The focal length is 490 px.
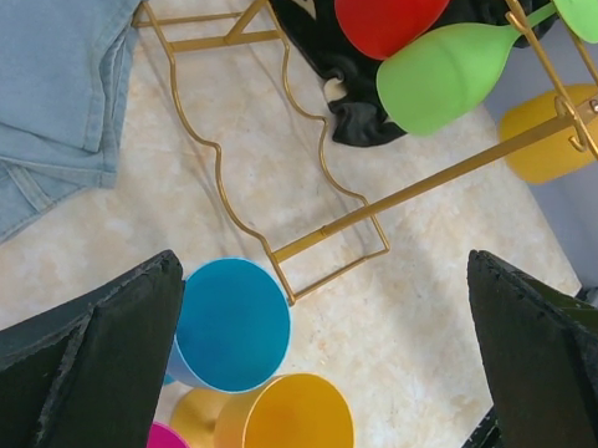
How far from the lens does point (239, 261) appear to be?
32.8 centimetres

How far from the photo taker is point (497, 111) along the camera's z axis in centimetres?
84.1

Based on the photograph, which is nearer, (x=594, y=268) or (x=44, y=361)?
(x=44, y=361)

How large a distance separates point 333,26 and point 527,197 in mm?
464

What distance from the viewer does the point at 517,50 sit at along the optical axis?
77.6 cm

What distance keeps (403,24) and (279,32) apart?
24.0cm

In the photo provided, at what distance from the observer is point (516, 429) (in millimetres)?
110

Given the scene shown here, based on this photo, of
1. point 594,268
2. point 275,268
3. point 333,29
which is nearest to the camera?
point 275,268

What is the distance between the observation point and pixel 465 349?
25.33 inches

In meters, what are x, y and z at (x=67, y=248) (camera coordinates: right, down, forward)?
(-0.200, 0.021, 0.430)

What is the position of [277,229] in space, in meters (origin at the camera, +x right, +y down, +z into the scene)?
(-0.023, 0.006, 0.543)

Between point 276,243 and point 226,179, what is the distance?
0.088 meters

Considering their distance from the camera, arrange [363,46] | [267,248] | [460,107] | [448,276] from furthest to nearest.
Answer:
[448,276], [267,248], [363,46], [460,107]

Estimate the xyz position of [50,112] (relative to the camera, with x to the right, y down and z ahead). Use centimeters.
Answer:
(-20.7, -9.3, 40.9)

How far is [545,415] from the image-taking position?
0.313 feet

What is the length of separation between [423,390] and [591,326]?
0.544 meters

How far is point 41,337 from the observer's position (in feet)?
0.284

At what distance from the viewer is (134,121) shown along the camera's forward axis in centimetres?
49.1

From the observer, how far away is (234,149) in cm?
54.2

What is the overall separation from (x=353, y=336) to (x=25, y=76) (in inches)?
16.26

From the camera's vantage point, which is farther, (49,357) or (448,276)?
(448,276)

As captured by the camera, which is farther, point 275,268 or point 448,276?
point 448,276

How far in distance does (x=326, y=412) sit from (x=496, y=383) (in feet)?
0.811
